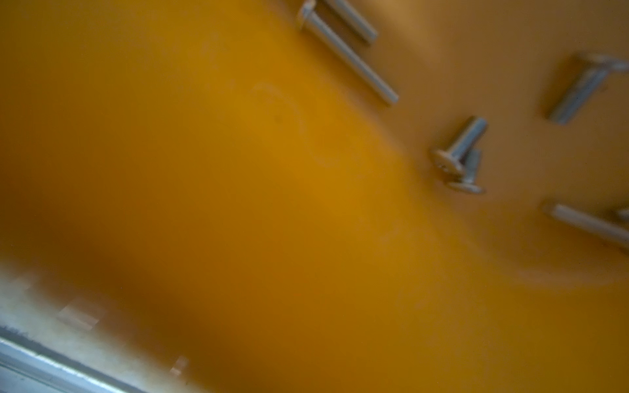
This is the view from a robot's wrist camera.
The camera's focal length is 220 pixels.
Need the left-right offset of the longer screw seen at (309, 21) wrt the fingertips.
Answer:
left by 0.1 inches
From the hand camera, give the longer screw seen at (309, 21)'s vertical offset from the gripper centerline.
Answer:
up by 3.9 inches
